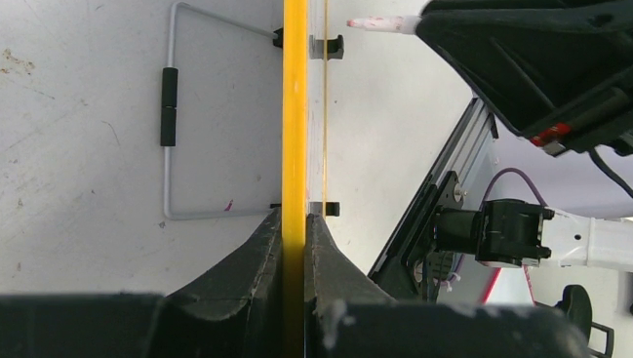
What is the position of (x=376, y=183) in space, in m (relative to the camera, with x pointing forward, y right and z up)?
(0.504, 0.072, -0.006)

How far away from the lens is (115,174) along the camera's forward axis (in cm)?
26.2

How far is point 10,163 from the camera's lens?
0.715 feet

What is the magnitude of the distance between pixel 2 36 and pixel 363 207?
36.1 centimetres

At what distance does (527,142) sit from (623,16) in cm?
70.4

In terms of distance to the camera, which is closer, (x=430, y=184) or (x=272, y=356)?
(x=272, y=356)

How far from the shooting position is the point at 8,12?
0.706ft

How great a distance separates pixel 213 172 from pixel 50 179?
112 millimetres

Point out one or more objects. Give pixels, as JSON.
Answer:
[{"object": "wire stand", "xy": [169, 108]}]

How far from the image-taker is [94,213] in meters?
0.25

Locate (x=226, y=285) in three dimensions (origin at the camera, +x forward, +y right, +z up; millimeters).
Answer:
(83, -18, -21)

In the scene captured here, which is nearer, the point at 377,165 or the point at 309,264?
the point at 309,264

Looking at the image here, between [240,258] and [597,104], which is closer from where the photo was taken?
[240,258]

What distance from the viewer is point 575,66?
0.19 meters

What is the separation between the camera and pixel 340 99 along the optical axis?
44.4 cm

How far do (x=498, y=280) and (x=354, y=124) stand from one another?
0.47 m

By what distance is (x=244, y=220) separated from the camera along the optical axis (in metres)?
0.34

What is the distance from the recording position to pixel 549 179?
2.718 feet
